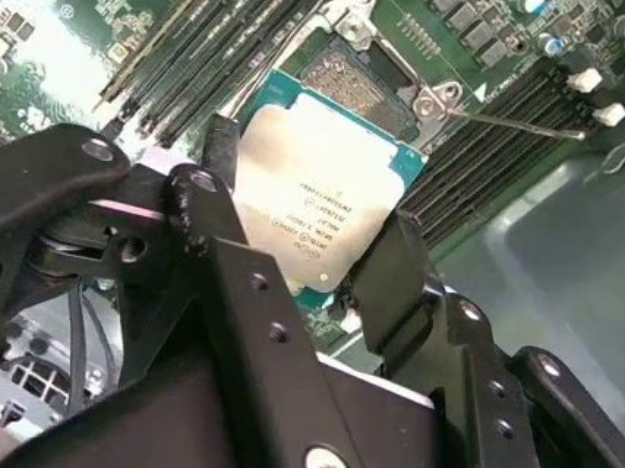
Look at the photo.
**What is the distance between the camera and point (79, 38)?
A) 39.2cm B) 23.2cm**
B

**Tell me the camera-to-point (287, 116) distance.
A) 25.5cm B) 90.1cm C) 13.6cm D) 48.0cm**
C

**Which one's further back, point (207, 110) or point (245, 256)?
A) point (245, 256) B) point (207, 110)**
B

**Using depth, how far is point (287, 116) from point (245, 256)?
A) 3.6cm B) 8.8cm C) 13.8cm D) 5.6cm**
D

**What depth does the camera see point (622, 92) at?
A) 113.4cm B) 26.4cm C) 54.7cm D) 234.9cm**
B

